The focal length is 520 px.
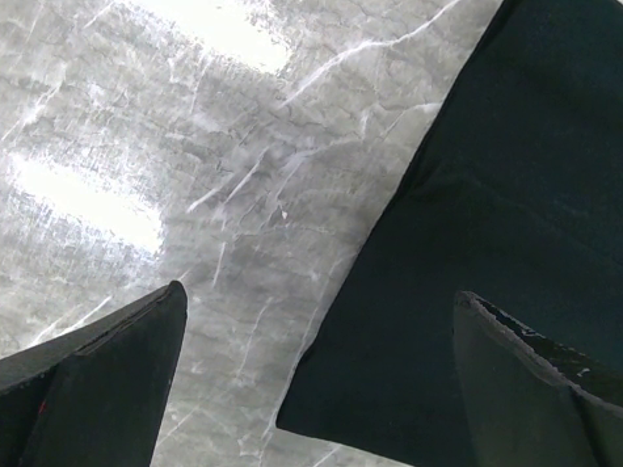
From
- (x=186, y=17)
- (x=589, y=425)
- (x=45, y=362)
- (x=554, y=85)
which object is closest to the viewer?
(x=589, y=425)

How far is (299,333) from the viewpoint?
233 mm

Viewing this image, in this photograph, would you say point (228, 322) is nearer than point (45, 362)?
No

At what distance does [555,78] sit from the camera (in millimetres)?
214

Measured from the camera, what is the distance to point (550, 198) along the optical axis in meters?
0.228

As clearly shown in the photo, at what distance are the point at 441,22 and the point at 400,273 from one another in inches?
4.20

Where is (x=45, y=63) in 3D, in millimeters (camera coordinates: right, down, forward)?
(-97, -62, 192)

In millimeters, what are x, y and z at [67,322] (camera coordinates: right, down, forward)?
(-101, 37, 218)

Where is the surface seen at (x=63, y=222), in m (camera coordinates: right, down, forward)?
(-0.098, -0.004, 0.207)

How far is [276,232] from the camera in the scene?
21.9cm

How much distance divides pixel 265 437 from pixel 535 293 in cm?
14.6

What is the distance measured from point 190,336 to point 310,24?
0.456 ft

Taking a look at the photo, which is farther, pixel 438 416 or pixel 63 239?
pixel 438 416

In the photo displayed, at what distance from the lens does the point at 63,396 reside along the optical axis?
0.285 feet

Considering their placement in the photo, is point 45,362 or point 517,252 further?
point 517,252

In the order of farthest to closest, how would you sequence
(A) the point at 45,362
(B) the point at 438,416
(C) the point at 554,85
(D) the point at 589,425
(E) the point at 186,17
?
1. (B) the point at 438,416
2. (C) the point at 554,85
3. (E) the point at 186,17
4. (A) the point at 45,362
5. (D) the point at 589,425

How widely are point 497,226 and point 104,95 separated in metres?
0.172

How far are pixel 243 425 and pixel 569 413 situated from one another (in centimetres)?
19.3

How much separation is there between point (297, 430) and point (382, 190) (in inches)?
4.58

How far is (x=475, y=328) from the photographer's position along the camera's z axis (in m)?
0.124

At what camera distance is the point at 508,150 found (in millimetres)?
221

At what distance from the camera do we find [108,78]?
0.196m

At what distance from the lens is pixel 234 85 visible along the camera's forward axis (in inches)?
7.96
